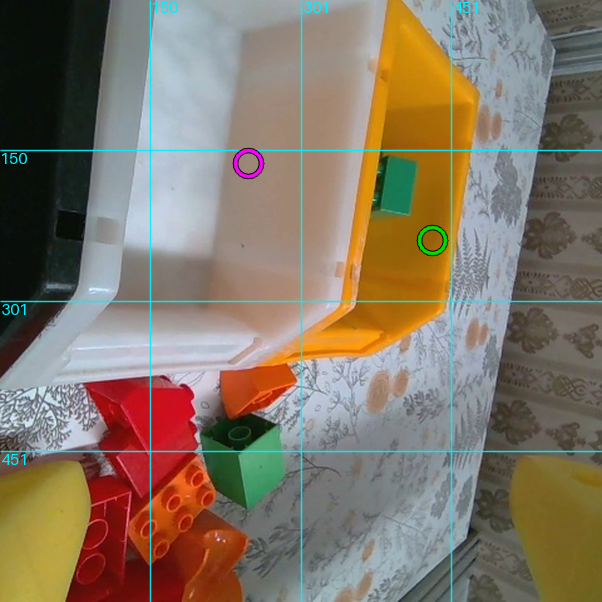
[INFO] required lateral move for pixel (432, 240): right
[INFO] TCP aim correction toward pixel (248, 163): left 0.023 metres, then up 0.027 metres
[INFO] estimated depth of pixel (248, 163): 0.248 metres
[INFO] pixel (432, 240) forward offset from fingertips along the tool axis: 0.228 metres
